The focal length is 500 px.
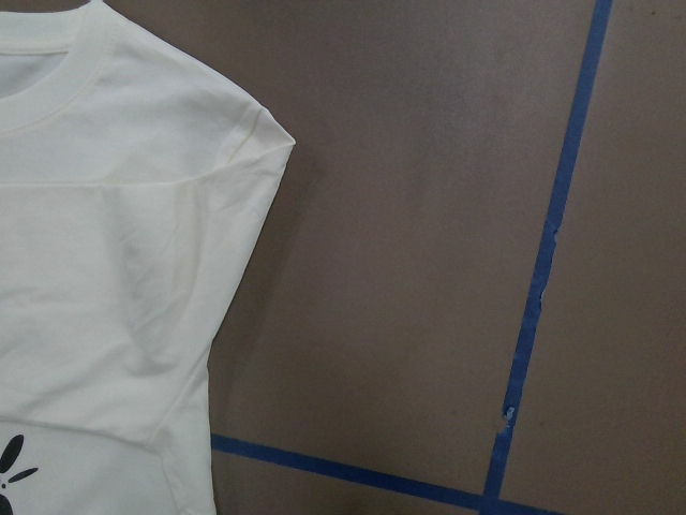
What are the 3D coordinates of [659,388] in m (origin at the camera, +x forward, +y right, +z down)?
(0.307, 0.196, 0.083)

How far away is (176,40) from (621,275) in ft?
1.047

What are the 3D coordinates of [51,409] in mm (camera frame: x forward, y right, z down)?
(311, -184, 97)

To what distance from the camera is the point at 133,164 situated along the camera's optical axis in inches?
12.54

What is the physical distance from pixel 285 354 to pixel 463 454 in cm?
12.8

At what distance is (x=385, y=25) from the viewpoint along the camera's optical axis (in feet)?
1.031

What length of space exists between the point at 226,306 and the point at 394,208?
12.1cm

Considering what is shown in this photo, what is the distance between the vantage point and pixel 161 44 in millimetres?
317

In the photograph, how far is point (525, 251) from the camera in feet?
1.018

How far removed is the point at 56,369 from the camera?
0.312 metres

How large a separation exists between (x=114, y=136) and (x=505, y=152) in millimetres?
250

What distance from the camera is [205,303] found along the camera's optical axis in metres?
0.308

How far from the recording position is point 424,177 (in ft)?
1.026

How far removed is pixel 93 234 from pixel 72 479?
0.508 ft

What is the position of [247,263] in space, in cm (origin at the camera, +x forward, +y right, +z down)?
(31.6, -6.2, 0.5)

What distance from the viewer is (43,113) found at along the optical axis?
0.320 m

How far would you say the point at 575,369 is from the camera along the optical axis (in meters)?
0.309

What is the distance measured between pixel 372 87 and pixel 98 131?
17.9 cm
